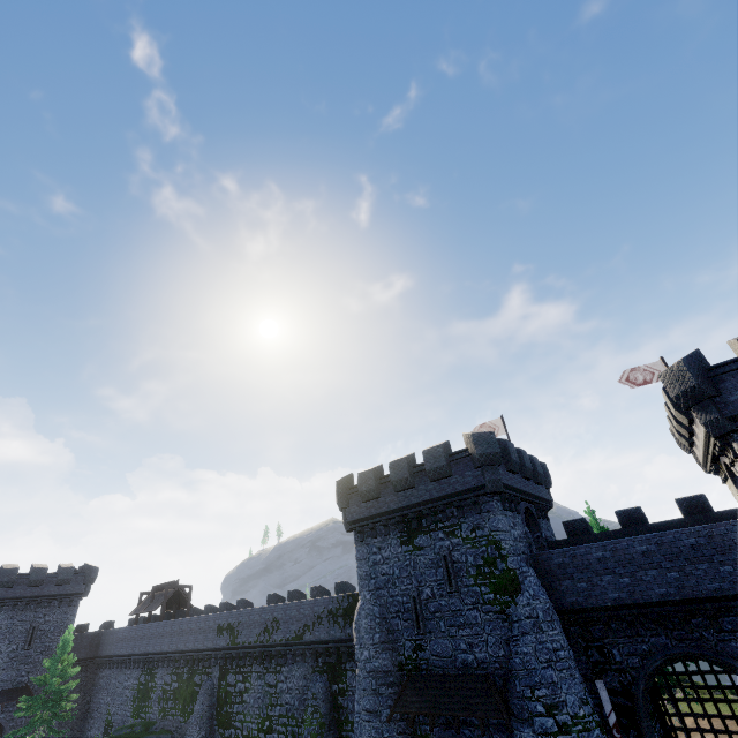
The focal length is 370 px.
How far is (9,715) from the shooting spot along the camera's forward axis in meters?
35.8

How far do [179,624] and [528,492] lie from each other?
3586cm

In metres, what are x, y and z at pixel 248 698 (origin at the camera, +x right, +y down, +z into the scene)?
(-9.29, 25.39, 28.45)

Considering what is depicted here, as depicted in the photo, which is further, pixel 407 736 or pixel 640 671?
pixel 407 736

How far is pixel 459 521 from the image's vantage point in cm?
2003

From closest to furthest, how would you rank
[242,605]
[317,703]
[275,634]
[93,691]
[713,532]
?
1. [713,532]
2. [317,703]
3. [275,634]
4. [242,605]
5. [93,691]

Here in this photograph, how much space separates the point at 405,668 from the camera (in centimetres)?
1911

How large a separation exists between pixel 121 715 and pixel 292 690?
25.8 m

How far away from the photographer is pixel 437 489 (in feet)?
68.7

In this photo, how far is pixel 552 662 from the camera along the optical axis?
51.0 feet

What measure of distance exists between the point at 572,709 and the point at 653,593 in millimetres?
6044

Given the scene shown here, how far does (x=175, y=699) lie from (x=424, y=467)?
34049 millimetres

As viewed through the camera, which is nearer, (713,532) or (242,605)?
(713,532)

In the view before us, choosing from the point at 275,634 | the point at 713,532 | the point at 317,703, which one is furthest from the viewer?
the point at 275,634

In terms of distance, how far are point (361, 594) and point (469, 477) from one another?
982 centimetres

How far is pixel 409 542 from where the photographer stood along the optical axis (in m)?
21.4

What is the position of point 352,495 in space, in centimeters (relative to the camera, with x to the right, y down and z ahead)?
(-111, 842, 2459)

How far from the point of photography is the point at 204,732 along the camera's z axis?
1145 inches

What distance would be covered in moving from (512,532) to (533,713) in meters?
6.99

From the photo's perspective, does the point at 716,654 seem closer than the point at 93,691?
Yes

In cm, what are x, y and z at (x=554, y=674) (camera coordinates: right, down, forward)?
(767, 1264, 1529)

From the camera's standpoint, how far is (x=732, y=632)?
1491 cm

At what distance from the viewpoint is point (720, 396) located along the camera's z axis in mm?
14828
